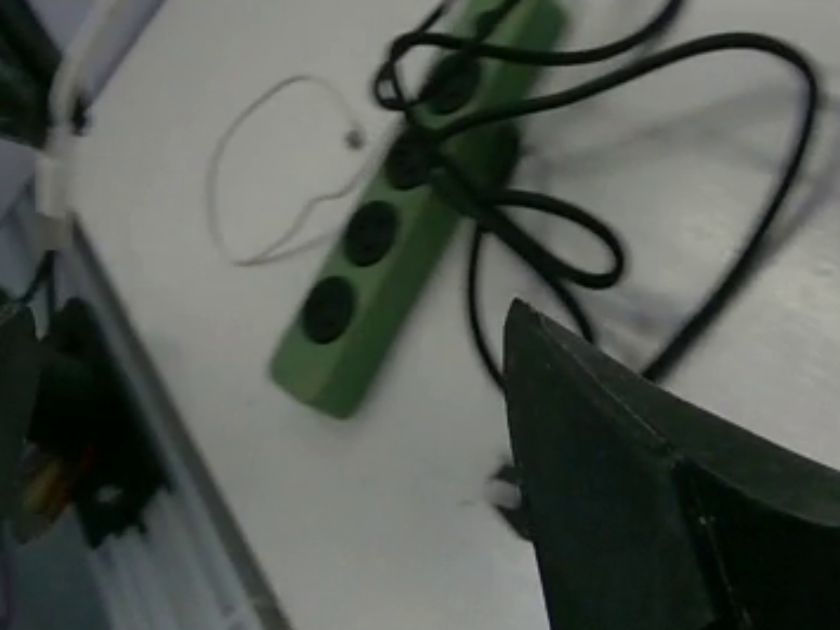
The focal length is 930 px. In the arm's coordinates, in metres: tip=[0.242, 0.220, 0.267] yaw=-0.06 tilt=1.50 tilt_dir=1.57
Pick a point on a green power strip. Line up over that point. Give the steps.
Green power strip: pixel (404, 225)
Spot straight below the gripper: (824, 589)
Error right in the picture ≈ -0.136 m
Error up in the picture ≈ 0.190 m
Picture right, in the arm's axes = (cos(yaw), sin(yaw)) = (cos(-0.06), sin(-0.06)) = (0.998, -0.060)
Picture up, in the arm's axes = (-sin(yaw), cos(yaw)) = (0.060, 0.998)
Move = error right × picture right + error up × picture up = -0.136 × (0.998, -0.060) + 0.190 × (0.060, 0.998) = (-0.124, 0.198) m
New position = tip + move = (0.242, 0.220) + (-0.124, 0.198) = (0.118, 0.418) m
Distance to move = √((-0.124)² + 0.198²) = 0.234 m
Lined up before moving (within 0.02 m)? 0.234 ≥ 0.02, so no
